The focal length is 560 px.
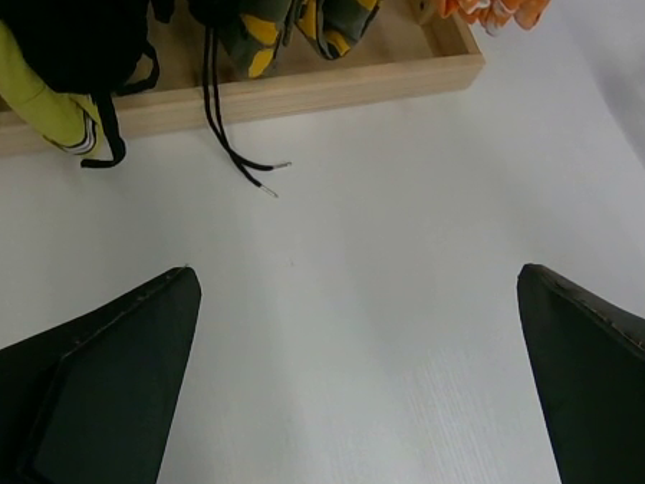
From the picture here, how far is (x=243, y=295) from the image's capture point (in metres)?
0.53

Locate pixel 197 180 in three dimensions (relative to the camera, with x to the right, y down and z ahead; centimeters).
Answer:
(-12.2, -6.1, 55.6)

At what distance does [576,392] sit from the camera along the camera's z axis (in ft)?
0.36

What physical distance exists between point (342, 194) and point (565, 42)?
40.2 cm

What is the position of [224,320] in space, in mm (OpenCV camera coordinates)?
(-87, 71, 516)

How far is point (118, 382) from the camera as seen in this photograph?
0.349 feet

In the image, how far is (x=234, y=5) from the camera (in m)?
0.43

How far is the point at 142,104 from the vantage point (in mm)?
518

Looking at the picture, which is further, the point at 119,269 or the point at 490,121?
the point at 490,121

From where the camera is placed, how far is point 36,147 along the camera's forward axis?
52.7 cm

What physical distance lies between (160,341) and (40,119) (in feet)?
1.08

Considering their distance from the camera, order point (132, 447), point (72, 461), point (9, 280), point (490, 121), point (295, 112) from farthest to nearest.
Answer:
point (490, 121), point (295, 112), point (9, 280), point (132, 447), point (72, 461)

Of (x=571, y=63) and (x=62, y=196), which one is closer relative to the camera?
(x=62, y=196)

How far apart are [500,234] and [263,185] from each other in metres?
0.26

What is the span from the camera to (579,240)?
61.9 centimetres

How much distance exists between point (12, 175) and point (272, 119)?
0.25 m

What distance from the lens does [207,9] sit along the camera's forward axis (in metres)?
0.42

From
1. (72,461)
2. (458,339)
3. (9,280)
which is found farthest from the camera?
(458,339)

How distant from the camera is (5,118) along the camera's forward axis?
0.48 m

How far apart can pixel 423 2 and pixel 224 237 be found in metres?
0.38

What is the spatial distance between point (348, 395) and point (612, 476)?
433 millimetres

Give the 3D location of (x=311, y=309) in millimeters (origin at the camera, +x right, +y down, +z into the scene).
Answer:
(-10, 63, 535)
